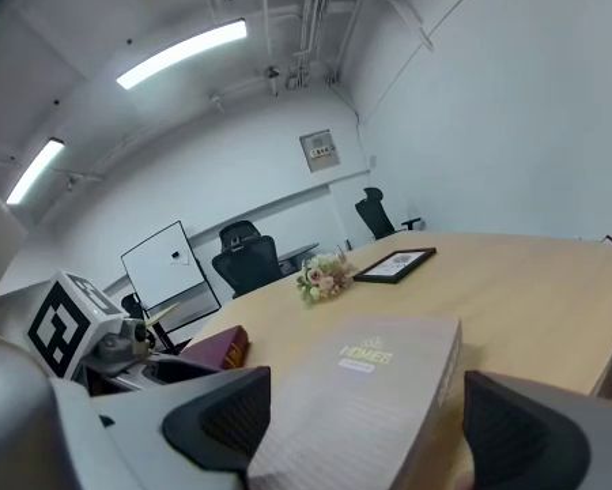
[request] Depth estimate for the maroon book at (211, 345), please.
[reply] 38.4 centimetres
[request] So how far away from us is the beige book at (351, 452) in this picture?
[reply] 9.1 centimetres
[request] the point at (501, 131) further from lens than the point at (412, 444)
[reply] yes
